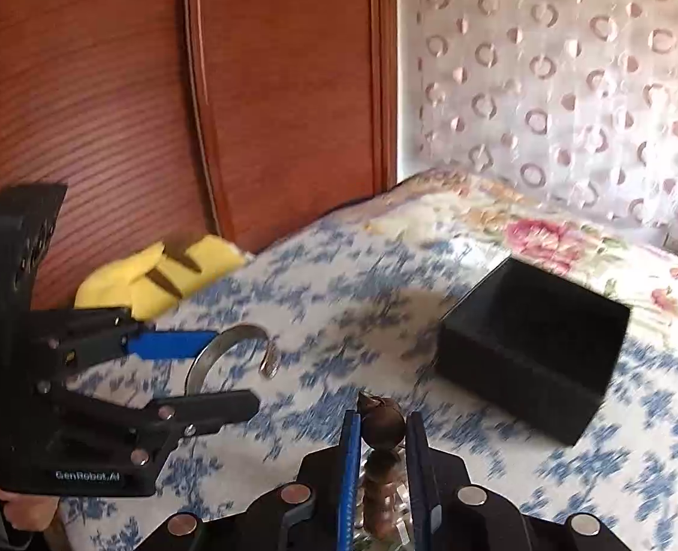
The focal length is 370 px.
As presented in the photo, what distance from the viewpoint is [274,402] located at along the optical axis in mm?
276

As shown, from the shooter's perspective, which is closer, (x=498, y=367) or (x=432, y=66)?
(x=498, y=367)

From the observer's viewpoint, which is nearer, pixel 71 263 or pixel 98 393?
pixel 98 393

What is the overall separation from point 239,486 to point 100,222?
75.8 centimetres

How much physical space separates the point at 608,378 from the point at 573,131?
1942 millimetres

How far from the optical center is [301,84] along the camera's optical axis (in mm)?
1015

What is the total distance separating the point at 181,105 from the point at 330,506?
944mm

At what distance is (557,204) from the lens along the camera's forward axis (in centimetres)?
181.9

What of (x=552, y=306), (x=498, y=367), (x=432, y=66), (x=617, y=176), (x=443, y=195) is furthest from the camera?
(x=432, y=66)

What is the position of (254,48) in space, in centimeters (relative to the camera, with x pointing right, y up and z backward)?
(-24.2, 62.1, -84.7)

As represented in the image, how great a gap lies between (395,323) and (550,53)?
1.96 meters

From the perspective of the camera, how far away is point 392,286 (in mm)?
394

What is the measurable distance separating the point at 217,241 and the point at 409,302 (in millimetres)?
478

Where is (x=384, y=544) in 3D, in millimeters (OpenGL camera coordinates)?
(23, -154, -170)

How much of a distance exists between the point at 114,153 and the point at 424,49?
6.309 feet

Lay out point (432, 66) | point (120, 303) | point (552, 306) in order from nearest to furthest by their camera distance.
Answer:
point (552, 306)
point (120, 303)
point (432, 66)

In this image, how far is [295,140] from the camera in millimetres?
1077

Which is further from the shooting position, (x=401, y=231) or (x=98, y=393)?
(x=401, y=231)

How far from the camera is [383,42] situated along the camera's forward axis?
1.17 metres

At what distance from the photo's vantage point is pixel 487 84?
1.79 m

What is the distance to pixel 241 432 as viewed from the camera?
253 mm

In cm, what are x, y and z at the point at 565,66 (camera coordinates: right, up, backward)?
(110.6, 115.8, -143.6)

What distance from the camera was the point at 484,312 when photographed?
307mm
